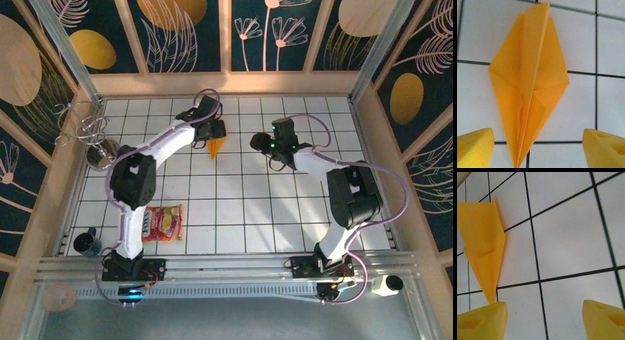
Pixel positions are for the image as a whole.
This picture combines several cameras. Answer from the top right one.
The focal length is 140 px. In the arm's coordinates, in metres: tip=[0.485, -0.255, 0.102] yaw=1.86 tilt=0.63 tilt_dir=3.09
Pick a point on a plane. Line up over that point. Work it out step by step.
Plane: at (526, 80)
Where the gripper would land: (522, 121)
Offset right in the image: about 0.003 m
Offset up in the image: about 0.048 m
Image right, in the arm's axes = (cos(yaw), sin(yaw)) = (cos(1.86), sin(1.86)) = (-0.285, 0.958)
Image up, in the arm's axes = (-sin(yaw), cos(yaw)) = (-0.958, -0.285)
Move = offset right * image right + offset up * image up = 0.003 * (-0.285, 0.958) + 0.048 * (-0.958, -0.285) = (-0.047, -0.011) m
New position = tip + move = (0.485, -0.255) + (-0.047, -0.011) = (0.438, -0.266) m
Length of the move = sqrt((-0.047)^2 + (-0.011)^2) = 0.048 m
Already lined up (within 0.02 m)? 0.048 >= 0.02, so no
